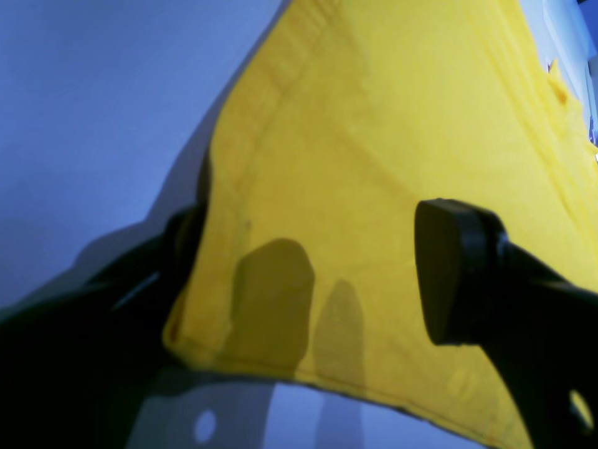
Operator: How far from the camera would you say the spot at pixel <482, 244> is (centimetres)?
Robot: Somewhere near 7.0 cm.
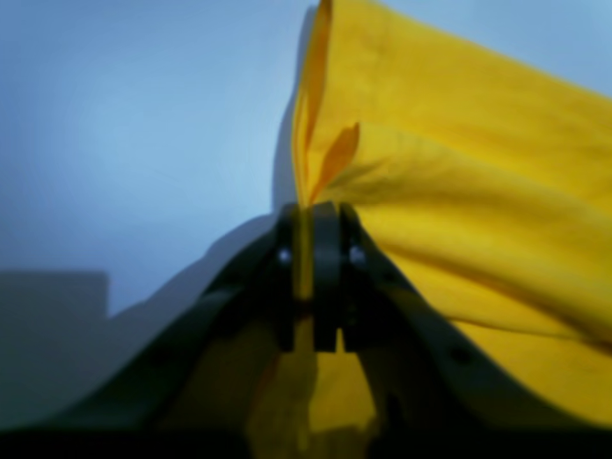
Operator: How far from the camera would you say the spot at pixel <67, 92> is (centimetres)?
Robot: Somewhere near 12.4 cm.
